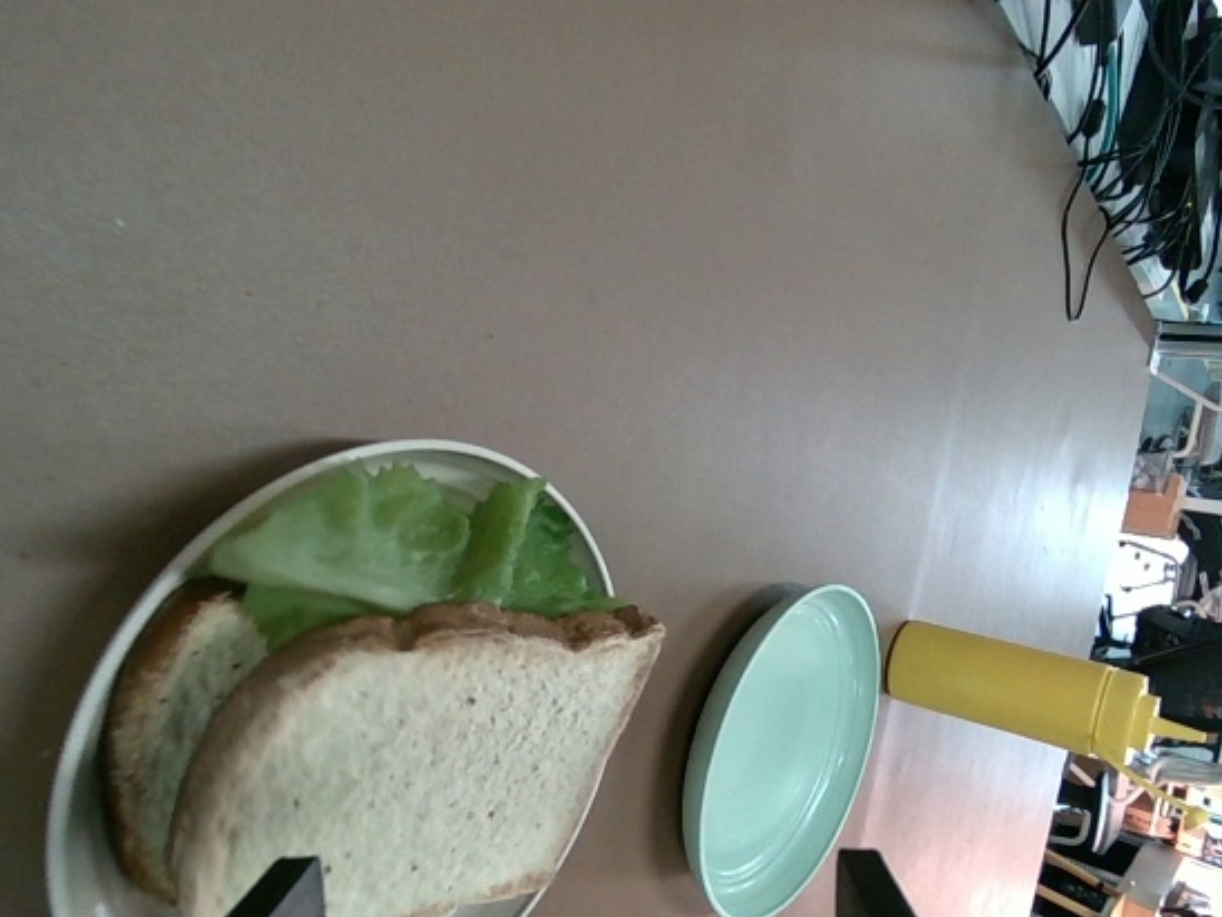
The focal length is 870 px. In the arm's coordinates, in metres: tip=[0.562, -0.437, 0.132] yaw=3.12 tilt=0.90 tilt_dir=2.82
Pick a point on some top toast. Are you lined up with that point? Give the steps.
Top toast: pixel (400, 761)
Where the gripper would land if it went straight down: (321, 721)
Error right in the image: about 0.019 m
Error up in the image: about -0.022 m
Image right, in the arm's axes = (cos(yaw), sin(yaw)) = (cos(3.12), sin(3.12)) = (-1.000, 0.022)
Image up, in the arm's axes = (-sin(yaw), cos(yaw)) = (-0.022, -1.000)
Move = error right * image right + error up * image up = 0.019 * (-1.000, 0.022) + (-0.022) * (-0.022, -1.000) = (-0.019, 0.022) m
Goal = tip + move = (0.562, -0.437) + (-0.019, 0.022) = (0.543, -0.415) m
Distance to move = sqrt((-0.019)^2 + 0.022^2) = 0.029 m
Lined up (within 0.02 m)? 0.029 >= 0.02, so no
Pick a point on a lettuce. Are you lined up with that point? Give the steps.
Lettuce: pixel (400, 538)
Where the gripper would land if it went straight down: (321, 721)
Error right in the image: about 0.036 m
Error up in the image: about 0.037 m
Image right, in the arm's axes = (cos(yaw), sin(yaw)) = (cos(3.12), sin(3.12)) = (-1.000, 0.022)
Image up, in the arm's axes = (-sin(yaw), cos(yaw)) = (-0.022, -1.000)
Move = error right * image right + error up * image up = 0.036 * (-1.000, 0.022) + 0.037 * (-0.022, -1.000) = (-0.037, -0.036) m
Goal = tip + move = (0.562, -0.437) + (-0.037, -0.036) = (0.525, -0.473) m
Distance to move = sqrt((-0.037)^2 + (-0.036)^2) = 0.052 m
Lined up (within 0.02 m)? 0.052 >= 0.02, so no
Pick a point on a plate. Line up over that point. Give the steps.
Plate: pixel (83, 761)
Where the gripper would land if it went straight down: (321, 721)
Error right in the image: about -0.043 m
Error up in the image: about -0.008 m
Image right, in the arm's axes = (cos(yaw), sin(yaw)) = (cos(3.12), sin(3.12)) = (-1.000, 0.022)
Image up, in the arm's axes = (-sin(yaw), cos(yaw)) = (-0.022, -1.000)
Move = error right * image right + error up * image up = -0.043 * (-1.000, 0.022) + (-0.008) * (-0.022, -1.000) = (0.043, 0.007) m
Goal = tip + move = (0.562, -0.437) + (0.043, 0.007) = (0.605, -0.430) m
Distance to move = sqrt(0.043^2 + 0.007^2) = 0.044 m
Lined up already (within 0.02 m)? 0.044 >= 0.02, so no
